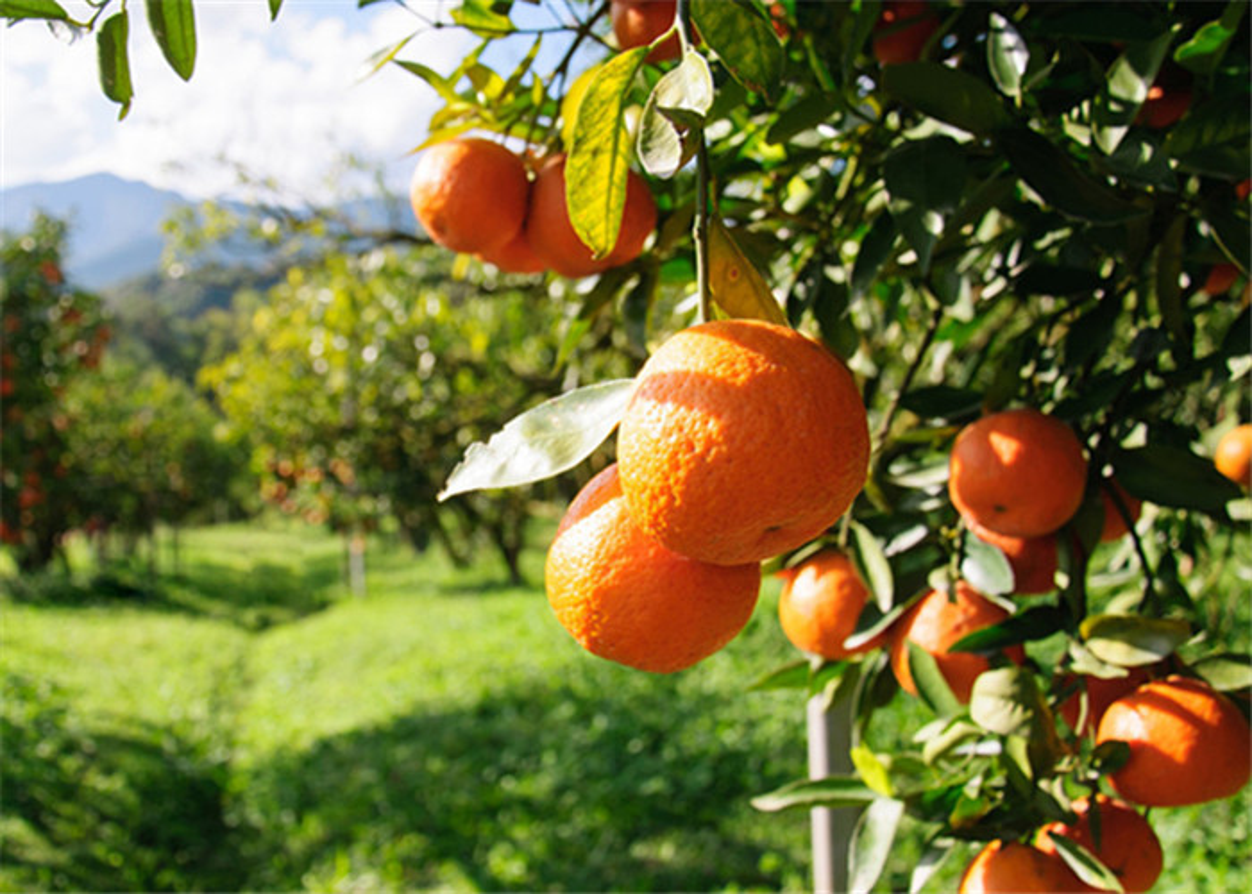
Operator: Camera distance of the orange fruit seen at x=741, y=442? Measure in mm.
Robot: 397 millimetres
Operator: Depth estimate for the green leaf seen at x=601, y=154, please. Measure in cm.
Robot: 43.4 centimetres
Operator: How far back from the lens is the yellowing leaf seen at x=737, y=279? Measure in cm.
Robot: 44.4 centimetres
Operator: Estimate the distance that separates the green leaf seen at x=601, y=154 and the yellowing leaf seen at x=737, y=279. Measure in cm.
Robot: 5.6 centimetres
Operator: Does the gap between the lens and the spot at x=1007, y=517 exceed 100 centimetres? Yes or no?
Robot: No
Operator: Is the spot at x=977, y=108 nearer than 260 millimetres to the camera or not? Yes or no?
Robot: No
